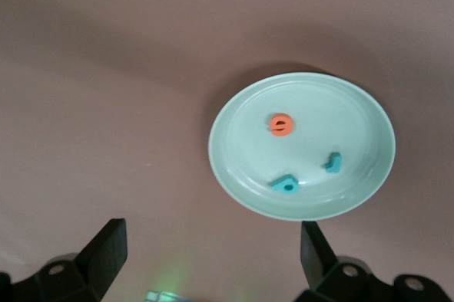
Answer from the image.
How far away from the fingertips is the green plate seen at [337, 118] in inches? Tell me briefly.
Around 8.0 inches, I'd say.
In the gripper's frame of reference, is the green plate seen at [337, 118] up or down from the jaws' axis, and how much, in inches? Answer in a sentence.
Move 1.7 inches up.
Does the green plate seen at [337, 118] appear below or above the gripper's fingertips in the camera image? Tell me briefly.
In the camera image, the green plate seen at [337, 118] is above the gripper's fingertips.
